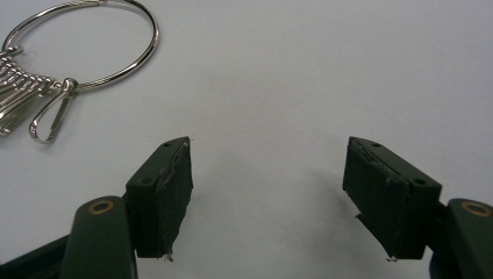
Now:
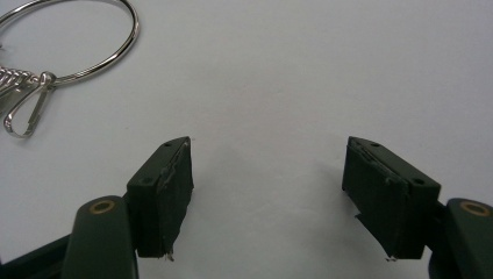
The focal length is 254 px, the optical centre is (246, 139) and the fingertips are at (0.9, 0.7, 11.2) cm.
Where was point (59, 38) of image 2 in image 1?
[80, 45]
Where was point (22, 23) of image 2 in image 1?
[43, 28]
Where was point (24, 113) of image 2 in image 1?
[48, 119]
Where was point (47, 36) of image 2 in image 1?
[67, 42]
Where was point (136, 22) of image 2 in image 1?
[156, 30]
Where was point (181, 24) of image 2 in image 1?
[201, 33]
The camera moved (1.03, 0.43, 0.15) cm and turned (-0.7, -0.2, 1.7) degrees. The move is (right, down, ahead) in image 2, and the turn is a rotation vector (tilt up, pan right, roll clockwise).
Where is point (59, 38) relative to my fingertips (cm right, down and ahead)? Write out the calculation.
In image 1: (80, 45)
Lens distortion: small
Without the rotation = (80, 45) rotated by (0.7, 0.2, -1.7) degrees = (78, 47)
Disparity in x = 78 - 59 = 19 px
Pixels from centre = 78 - 246 = -168 px
Depth = (focal length * move right - pixels from centre * move ahead) / disparity = (254 * 1.03 - (-168) * 0.15) / 19 = (261.62 - (-25.2)) / 19 = 286.82 / 19 = 15.1 cm
Right of the camera = (x - centre x) * depth / focal length = (59 - 246) * 15.1 / 254 = -11.1 cm
Down from the camera = (y - centre y) * depth / focal length = (38 - 139) * 15.1 / 254 = -6.0 cm
From the fingertips = (right, down, depth) - fingertips = (-11.1, -6.0, 15.1) - (0.9, 0.7, 11.2) = (-12.0, -6.7, 3.9) cm
If I closed now, would that point be between the fingertips? no
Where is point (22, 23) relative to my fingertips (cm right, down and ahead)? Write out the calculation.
In image 1: (43, 28)
Lens distortion: small
Without the rotation = (43, 28) rotated by (0.7, 0.2, -1.7) degrees = (40, 31)
Disparity in x = 40 - 22 = 18 px
Pixels from centre = 40 - 246 = -206 px
Depth = (focal length * move right - pixels from centre * move ahead) / disparity = (254 * 1.03 - (-206) * 0.15) / 18 = (261.62 - (-30.9)) / 18 = 292.52 / 18 = 16.3 cm
Right of the camera = (x - centre x) * depth / focal length = (22 - 246) * 16.3 / 254 = -14.4 cm
Down from the camera = (y - centre y) * depth / focal length = (23 - 139) * 16.3 / 254 = -7.4 cm
From the fingertips = (right, down, depth) - fingertips = (-14.4, -7.4, 16.3) - (0.9, 0.7, 11.2) = (-15.3, -8.1, 5.1) cm
If I closed now, would that point be between the fingertips? no
